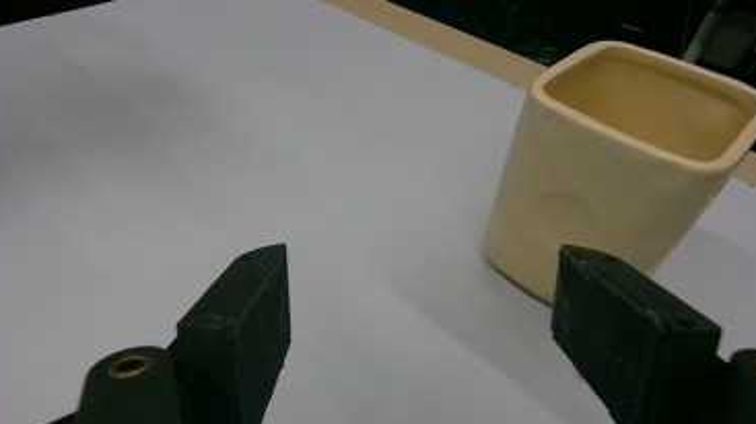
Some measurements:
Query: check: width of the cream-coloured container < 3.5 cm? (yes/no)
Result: no
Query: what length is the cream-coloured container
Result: Best guess, 13.0 cm.
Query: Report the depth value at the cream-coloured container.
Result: The camera is 23.2 cm from the cream-coloured container.
